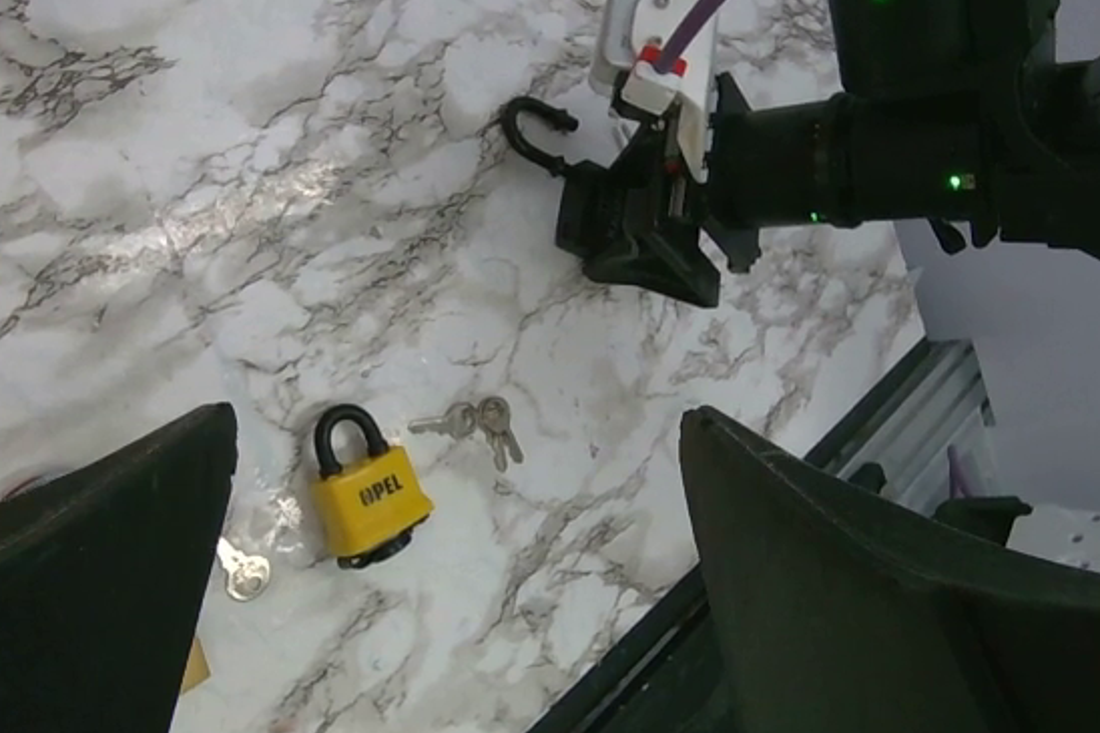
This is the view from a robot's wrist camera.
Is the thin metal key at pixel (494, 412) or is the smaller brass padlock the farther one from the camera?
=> The thin metal key.
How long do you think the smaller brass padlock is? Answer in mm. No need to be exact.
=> 70 mm.
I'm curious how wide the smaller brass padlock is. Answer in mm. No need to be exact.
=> 46 mm.
